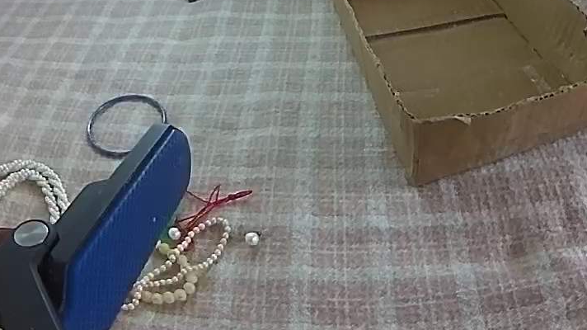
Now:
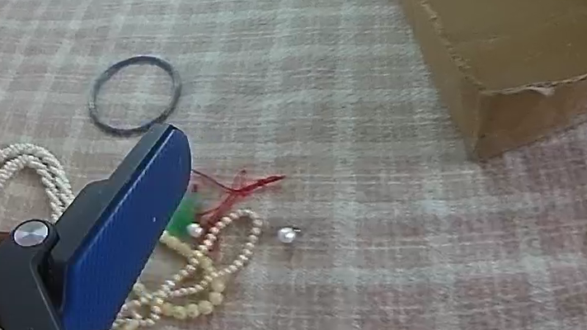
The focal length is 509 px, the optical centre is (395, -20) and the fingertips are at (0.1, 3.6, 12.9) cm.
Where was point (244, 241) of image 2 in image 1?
[216, 243]
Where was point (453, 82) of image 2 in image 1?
[396, 120]
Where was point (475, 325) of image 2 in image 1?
[409, 316]
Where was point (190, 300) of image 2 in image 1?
[167, 289]
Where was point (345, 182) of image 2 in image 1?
[303, 199]
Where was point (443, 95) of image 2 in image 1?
[389, 133]
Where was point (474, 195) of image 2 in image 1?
[412, 212]
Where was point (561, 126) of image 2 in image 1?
[488, 158]
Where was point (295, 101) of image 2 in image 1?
[264, 135]
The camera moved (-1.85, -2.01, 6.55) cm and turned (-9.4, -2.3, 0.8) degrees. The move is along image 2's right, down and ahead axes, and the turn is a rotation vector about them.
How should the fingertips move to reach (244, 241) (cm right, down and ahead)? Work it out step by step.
Match in image 1: (216, 243)
Lens distortion: too large to triangulate
Depth ≈ 24.2 cm
Right of the camera ≈ -8.2 cm
Down from the camera ≈ 14.2 cm
Offset = (right, down, depth) − fingertips = (-8.2, 14.2, 24.2) − (0.1, 3.6, 12.9) = (-8.3, 10.6, 11.3) cm
Between the fingers? no
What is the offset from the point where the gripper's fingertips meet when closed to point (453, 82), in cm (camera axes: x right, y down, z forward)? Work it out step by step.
Match in image 1: (396, 120)
Lens distortion: small
Corrected for the turn = (396, 120) rotated by (9.4, 2.3, -0.8) degrees = (417, 33)
Parallax in y = 33 − 82 = -49 px
Pixels from centre = 33 − (-20) = 53 px
Depth = (focal length × move down − pixels from centre × move ahead) / parallax = (509 × (-2.01) − 53 × 6.55) / (-49) = (-1023.09 − 347.15) / (-49) = -1370.24 / (-49) = 28.0 cm
Right of the camera = (x − centre x) × depth / focal length = (453 − 395) × 28.0 / 509 = 3.2 cm
Down from the camera = (y − centre y) × depth / focal length = (82 − (-20)) × 28.0 / 509 = 5.6 cm
Offset = (right, down, depth) − fingertips = (3.2, 5.6, 28.0) − (0.1, 3.6, 12.9) = (3.1, 2.0, 15.1) cm
Between the fingers? no
